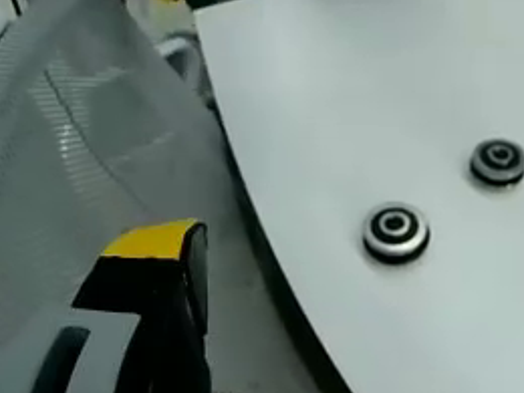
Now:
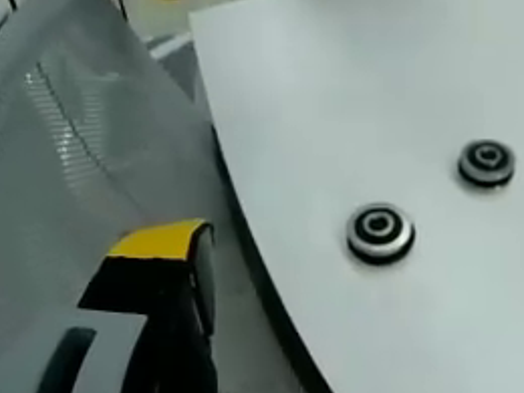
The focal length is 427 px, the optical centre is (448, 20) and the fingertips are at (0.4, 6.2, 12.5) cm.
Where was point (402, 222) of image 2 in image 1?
[417, 222]
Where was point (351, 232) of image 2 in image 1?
[367, 232]
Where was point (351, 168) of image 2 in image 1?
[361, 169]
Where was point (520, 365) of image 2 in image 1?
out of view
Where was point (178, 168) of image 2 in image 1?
[183, 166]
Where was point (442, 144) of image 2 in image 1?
[453, 143]
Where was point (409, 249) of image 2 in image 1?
[424, 249]
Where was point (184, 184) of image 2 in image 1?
[189, 182]
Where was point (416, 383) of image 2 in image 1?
[433, 382]
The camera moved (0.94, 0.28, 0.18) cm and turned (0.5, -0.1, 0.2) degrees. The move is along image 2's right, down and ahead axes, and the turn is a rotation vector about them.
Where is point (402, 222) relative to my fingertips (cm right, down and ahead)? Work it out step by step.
Same point in image 1: (417, 222)
Lens distortion: too large to triangulate
Depth ≈ 25.2 cm
Right of the camera ≈ -3.0 cm
Down from the camera ≈ 13.0 cm
From the fingertips = (right, down, depth) - fingertips = (-3.0, 13.0, 25.2) - (0.4, 6.2, 12.5) = (-3.4, 6.8, 12.7) cm
If I closed now, would that point be between the fingertips? no
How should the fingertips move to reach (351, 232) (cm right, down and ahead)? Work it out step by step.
Same point in image 1: (367, 232)
Lens distortion: too large to triangulate
Depth ≈ 24.1 cm
Right of the camera ≈ -6.1 cm
Down from the camera ≈ 13.4 cm
From the fingertips = (right, down, depth) - fingertips = (-6.1, 13.4, 24.1) - (0.4, 6.2, 12.5) = (-6.5, 7.2, 11.6) cm
If I closed now, would that point be between the fingertips? no
